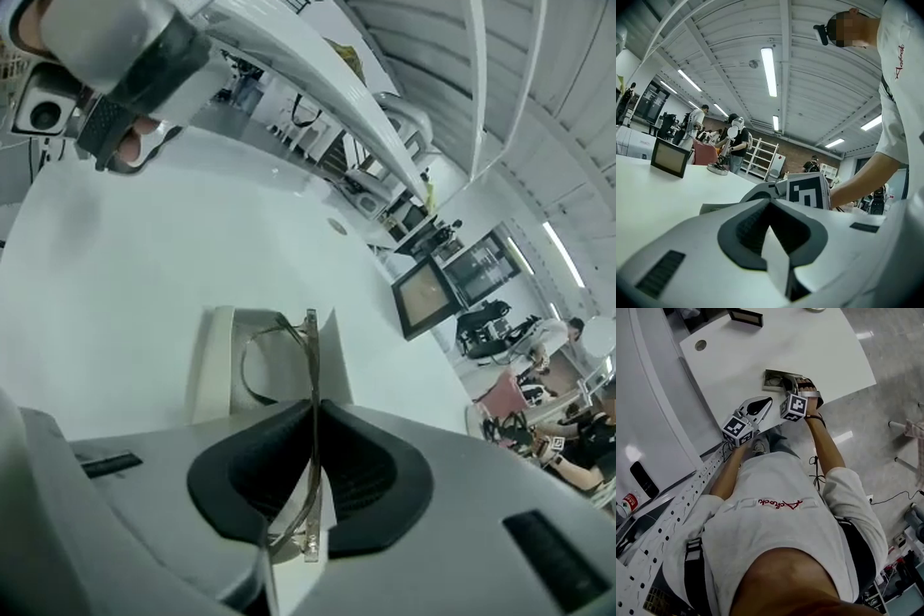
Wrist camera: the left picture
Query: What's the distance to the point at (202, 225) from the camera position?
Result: 20.7cm.
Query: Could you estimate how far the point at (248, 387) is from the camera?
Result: 14.8cm.
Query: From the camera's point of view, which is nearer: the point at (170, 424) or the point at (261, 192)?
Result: The point at (170, 424).
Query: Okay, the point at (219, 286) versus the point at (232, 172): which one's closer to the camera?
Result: The point at (219, 286).
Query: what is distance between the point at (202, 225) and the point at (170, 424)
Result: 20.3cm.
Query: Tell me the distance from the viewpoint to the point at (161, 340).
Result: 12.3cm.
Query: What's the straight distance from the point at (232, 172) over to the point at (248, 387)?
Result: 38.2cm.
